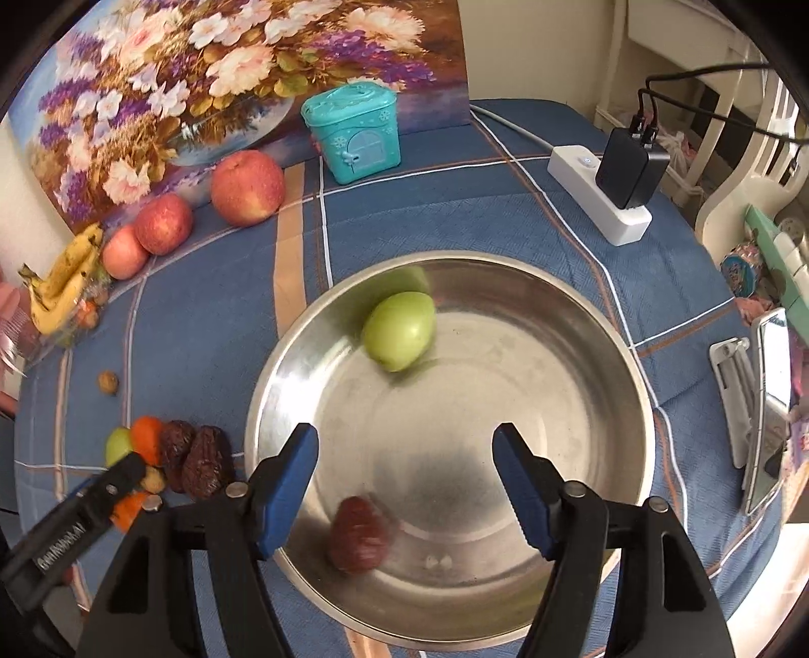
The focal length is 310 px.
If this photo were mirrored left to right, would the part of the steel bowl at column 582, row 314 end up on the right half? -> No
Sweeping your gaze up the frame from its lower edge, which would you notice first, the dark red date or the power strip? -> The dark red date
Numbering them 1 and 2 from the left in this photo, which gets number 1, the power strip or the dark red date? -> The dark red date
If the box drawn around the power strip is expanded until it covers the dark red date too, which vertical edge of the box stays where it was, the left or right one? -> Right
